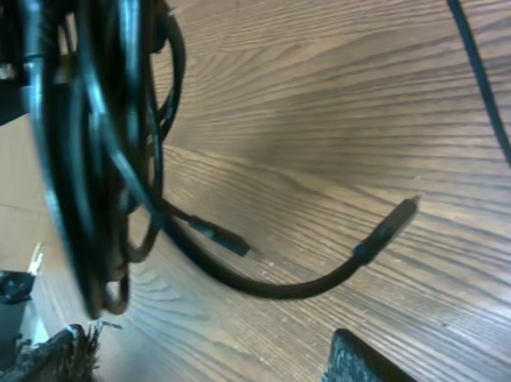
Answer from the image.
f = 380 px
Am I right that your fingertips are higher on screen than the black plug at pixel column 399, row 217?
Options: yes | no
no
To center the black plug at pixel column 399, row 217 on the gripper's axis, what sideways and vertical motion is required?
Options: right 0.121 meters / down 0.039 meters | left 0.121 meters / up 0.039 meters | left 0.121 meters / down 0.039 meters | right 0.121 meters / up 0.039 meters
right 0.121 meters / down 0.039 meters
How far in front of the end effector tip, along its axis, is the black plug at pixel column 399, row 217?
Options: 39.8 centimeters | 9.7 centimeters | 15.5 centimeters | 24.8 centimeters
15.5 centimeters
